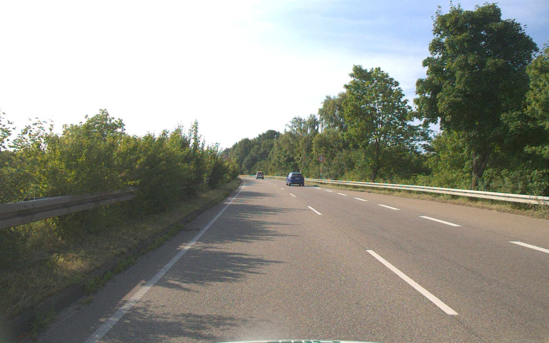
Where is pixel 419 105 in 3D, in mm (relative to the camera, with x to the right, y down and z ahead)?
(8275, -3586, 27285)

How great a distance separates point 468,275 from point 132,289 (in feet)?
16.3

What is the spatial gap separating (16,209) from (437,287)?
558 cm

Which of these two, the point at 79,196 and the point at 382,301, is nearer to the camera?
the point at 382,301

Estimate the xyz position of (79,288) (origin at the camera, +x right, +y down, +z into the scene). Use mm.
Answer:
(-2412, 1380, 5567)

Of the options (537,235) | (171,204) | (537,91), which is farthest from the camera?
(537,91)

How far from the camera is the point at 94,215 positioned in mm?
8794

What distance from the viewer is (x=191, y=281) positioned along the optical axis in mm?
6554

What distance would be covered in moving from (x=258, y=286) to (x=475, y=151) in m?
24.2

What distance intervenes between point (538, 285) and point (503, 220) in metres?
9.71

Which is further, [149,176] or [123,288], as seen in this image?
[149,176]

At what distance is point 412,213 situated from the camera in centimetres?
1799

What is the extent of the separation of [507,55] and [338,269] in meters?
21.9

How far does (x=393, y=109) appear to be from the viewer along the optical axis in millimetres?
38264

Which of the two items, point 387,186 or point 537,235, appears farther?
point 387,186

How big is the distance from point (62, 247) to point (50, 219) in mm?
609

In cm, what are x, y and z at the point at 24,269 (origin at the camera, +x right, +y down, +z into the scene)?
(-316, 120, 574)

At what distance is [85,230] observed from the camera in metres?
8.36

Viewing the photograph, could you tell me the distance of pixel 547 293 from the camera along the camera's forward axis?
606 centimetres

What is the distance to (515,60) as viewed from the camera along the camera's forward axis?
2436cm

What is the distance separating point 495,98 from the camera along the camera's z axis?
2598 cm

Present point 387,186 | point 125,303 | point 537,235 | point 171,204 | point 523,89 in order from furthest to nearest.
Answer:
point 387,186 → point 523,89 → point 171,204 → point 537,235 → point 125,303

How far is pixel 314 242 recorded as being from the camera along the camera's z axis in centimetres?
1005
